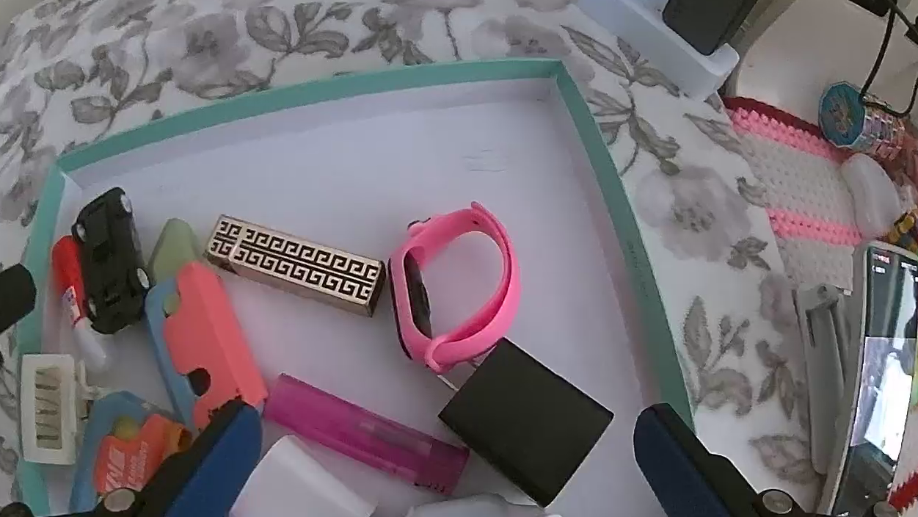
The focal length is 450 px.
1. What's the camera's distance to the black toy car? Answer in inches.
6 inches.
2. Determine whether the gold patterned case is narrower than 0.4 inches. (yes/no)
No
3. How much is the distance from the gold patterned case near column 344, row 280 to the black toy car near column 115, row 280? Answer in inches.
Roughly 4 inches.
4. For the gold patterned case and the shallow teal-rimmed box, which is farther from the camera?
The farther one is the shallow teal-rimmed box.
